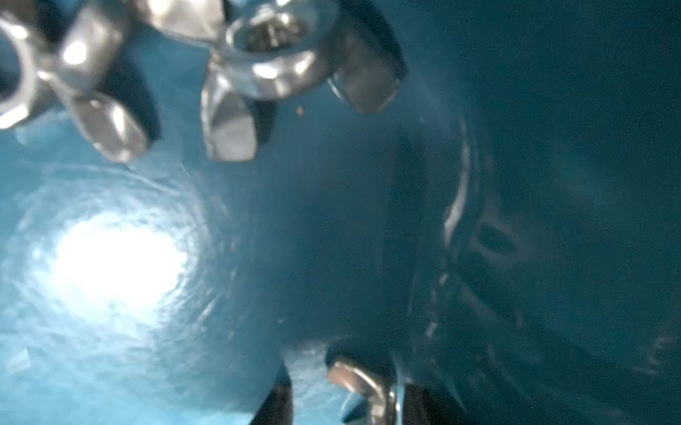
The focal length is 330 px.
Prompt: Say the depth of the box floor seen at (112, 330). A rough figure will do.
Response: 77 millimetres

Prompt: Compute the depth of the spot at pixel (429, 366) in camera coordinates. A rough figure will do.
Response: 88 millimetres

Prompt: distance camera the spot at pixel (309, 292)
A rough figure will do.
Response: 83 millimetres

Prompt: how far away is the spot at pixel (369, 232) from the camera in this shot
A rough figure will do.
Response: 80 millimetres

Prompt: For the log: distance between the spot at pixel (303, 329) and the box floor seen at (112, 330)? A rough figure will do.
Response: 45 millimetres

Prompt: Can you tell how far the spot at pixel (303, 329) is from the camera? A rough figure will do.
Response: 87 millimetres

